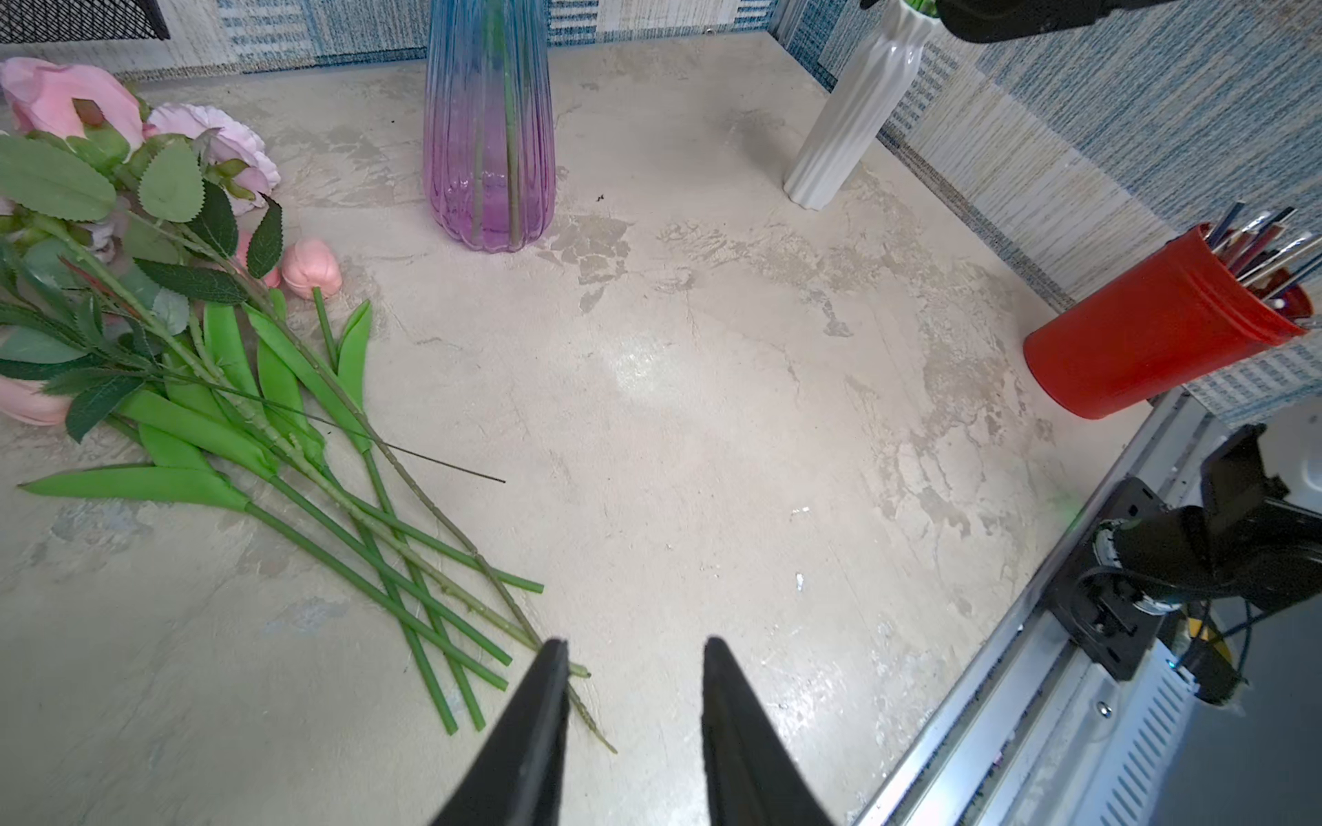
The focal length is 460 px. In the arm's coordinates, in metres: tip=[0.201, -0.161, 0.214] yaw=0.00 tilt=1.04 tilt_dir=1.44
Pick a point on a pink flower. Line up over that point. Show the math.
Pink flower: pixel (310, 265)
Where the gripper would land: (560, 691)
Gap right in the picture ≈ -0.194 m
Gap up in the picture ≈ 0.233 m
Picture right, in the arm's axes = (cos(yaw), sin(yaw)) = (cos(0.00), sin(0.00)) = (1.000, 0.000)
Picture up, in the arm's axes = (-sin(yaw), cos(yaw)) = (0.000, 1.000)
Move = gap right × picture right + gap up × picture up = -0.194 × (1.000, 0.000) + 0.233 × (0.000, 1.000) = (-0.194, 0.233) m
Target = tip + move = (0.201, -0.161) + (-0.194, 0.233) = (0.007, 0.072) m
Length of the move = √((-0.194)² + 0.233²) = 0.303 m
Lined up already (within 0.02 m)? 0.303 ≥ 0.02, so no
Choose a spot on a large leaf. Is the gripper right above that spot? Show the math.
Large leaf: pixel (172, 179)
Where the gripper would land: (560, 691)
Gap right in the picture ≈ -0.257 m
Gap up in the picture ≈ 0.241 m
Picture right, in the arm's axes = (cos(yaw), sin(yaw)) = (cos(0.00), sin(0.00)) = (1.000, 0.000)
Picture up, in the arm's axes = (-sin(yaw), cos(yaw)) = (0.000, 1.000)
Move = gap right × picture right + gap up × picture up = -0.257 × (1.000, 0.000) + 0.241 × (0.000, 1.000) = (-0.257, 0.241) m
Target = tip + move = (0.201, -0.161) + (-0.257, 0.241) = (-0.056, 0.080) m
Length of the move = √((-0.257)² + 0.241²) = 0.352 m
Lined up (within 0.02 m)? 0.352 ≥ 0.02, so no
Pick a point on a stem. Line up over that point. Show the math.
Stem: pixel (268, 517)
Where the gripper would land: (560, 691)
Gap right in the picture ≈ -0.171 m
Gap up in the picture ≈ 0.077 m
Picture right, in the arm's axes = (cos(yaw), sin(yaw)) = (cos(0.00), sin(0.00)) = (1.000, 0.000)
Picture up, in the arm's axes = (-sin(yaw), cos(yaw)) = (0.000, 1.000)
Move = gap right × picture right + gap up × picture up = -0.171 × (1.000, 0.000) + 0.077 × (0.000, 1.000) = (-0.171, 0.077) m
Target = tip + move = (0.201, -0.161) + (-0.171, 0.077) = (0.030, -0.084) m
Length of the move = √((-0.171)² + 0.077²) = 0.188 m
Lined up already (within 0.02 m)? 0.188 ≥ 0.02, so no
